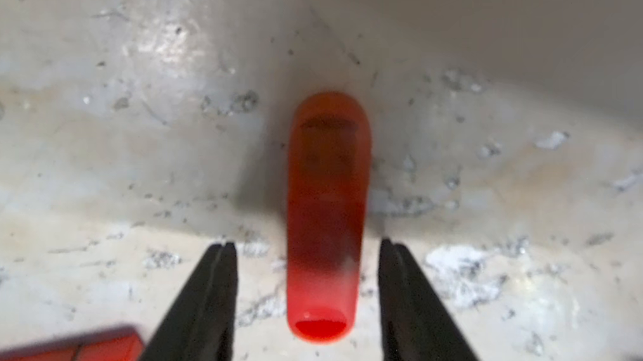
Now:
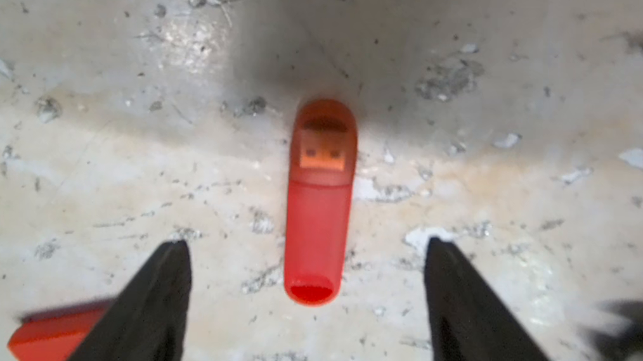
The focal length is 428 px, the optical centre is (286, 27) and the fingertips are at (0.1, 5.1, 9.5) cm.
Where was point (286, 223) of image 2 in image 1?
[286, 245]
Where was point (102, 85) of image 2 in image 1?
[53, 78]
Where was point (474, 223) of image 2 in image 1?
[508, 240]
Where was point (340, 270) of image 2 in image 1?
[354, 300]
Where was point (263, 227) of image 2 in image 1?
[255, 249]
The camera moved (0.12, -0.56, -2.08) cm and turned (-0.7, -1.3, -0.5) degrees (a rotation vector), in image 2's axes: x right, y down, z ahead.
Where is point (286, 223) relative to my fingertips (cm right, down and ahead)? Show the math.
In image 1: (286, 245)
Lens distortion: small, but non-square pixels can throw off triangulation
Depth ≈ 12.6 cm
Right of the camera ≈ 0.0 cm
Down from the camera ≈ 5.4 cm
From the fingertips = (right, down, depth) - fingertips = (0.0, 5.4, 12.6) - (0.1, 5.1, 9.5) = (-0.1, 0.3, 3.1) cm
Would the fingertips close on that exact spot? no
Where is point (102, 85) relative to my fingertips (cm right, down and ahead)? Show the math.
In image 1: (53, 78)
Lens distortion: small
With the camera's turn undone = (53, 78) rotated by (0.7, 1.3, 0.5) degrees = (65, 70)
Disparity in x = 65 - 102 = -37 px
Pixels from centre = 65 - 286 = -221 px
Depth = (focal length · move right - pixels from centre · move ahead) / disparity = (428 · 0.12 - (-221) · (-2.08)) / (-37) = (51.36 - 459.68) / (-37) = -408.32 / (-37) = 11.0 cm
Right of the camera = (x - centre x) · depth / focal length = (102 - 286) · 11.0 / 428 = -4.7 cm
Down from the camera = (y - centre y) · depth / focal length = (85 - 27) · 11.0 / 428 = 1.5 cm
From the fingertips = (right, down, depth) - fingertips = (-4.7, 1.5, 11.0) - (0.1, 5.1, 9.5) = (-4.8, -3.6, 1.5) cm
Would the fingertips close on that exact spot? no
